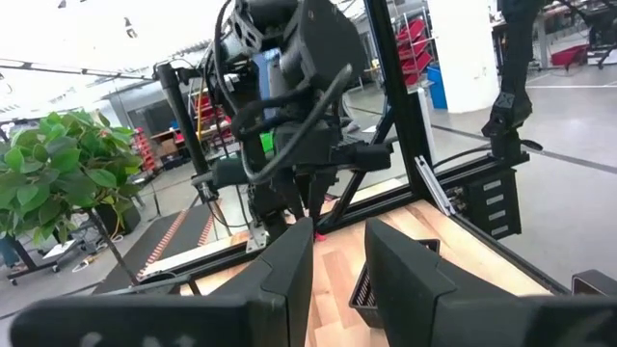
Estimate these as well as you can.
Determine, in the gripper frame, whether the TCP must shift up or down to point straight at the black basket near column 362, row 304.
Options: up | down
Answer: down
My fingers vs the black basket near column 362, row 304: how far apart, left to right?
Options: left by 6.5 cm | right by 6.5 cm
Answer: right by 6.5 cm
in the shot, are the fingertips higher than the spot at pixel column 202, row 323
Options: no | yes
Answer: yes
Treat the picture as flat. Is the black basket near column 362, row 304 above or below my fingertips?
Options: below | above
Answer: below
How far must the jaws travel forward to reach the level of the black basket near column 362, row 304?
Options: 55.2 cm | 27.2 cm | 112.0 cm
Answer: 27.2 cm
